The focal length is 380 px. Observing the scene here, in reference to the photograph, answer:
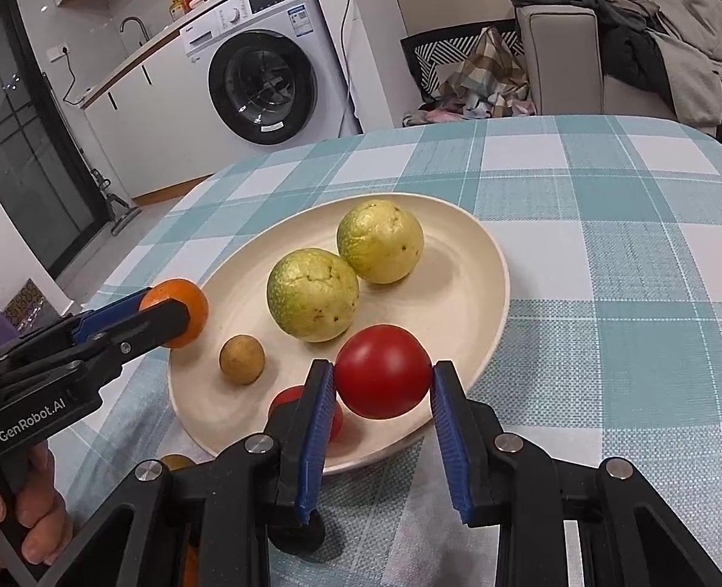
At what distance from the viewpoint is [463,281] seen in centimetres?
21.2

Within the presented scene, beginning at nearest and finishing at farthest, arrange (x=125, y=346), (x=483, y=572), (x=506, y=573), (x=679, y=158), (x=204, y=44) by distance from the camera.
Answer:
1. (x=506, y=573)
2. (x=483, y=572)
3. (x=125, y=346)
4. (x=679, y=158)
5. (x=204, y=44)

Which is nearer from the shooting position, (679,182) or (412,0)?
(679,182)

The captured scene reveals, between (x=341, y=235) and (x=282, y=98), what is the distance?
146.6 centimetres

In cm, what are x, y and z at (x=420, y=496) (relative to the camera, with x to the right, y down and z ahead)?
(2.4, 8.6, 14.0)

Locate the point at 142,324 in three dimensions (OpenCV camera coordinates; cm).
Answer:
(-10.1, 1.5, 15.1)

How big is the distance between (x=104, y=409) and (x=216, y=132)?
1738 millimetres

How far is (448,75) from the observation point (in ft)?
5.080

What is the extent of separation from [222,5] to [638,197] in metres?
1.625

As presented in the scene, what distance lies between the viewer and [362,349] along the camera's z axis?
0.118 m

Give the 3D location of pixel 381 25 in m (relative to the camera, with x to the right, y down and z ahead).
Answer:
(0.068, -1.121, 1.272)

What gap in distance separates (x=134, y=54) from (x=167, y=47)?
0.943 feet

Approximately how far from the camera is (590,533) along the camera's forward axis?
0.057 metres

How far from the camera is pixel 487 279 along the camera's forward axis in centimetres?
19.3

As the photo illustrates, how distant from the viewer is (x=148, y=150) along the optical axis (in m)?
1.881

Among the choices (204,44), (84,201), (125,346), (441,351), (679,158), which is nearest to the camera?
(125,346)

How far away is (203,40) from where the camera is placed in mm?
1253

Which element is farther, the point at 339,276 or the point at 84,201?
the point at 84,201

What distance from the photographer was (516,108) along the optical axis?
1190 millimetres

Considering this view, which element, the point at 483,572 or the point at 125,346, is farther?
the point at 125,346

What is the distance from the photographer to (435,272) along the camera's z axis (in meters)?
0.227

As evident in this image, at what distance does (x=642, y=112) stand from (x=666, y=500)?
1.136 meters
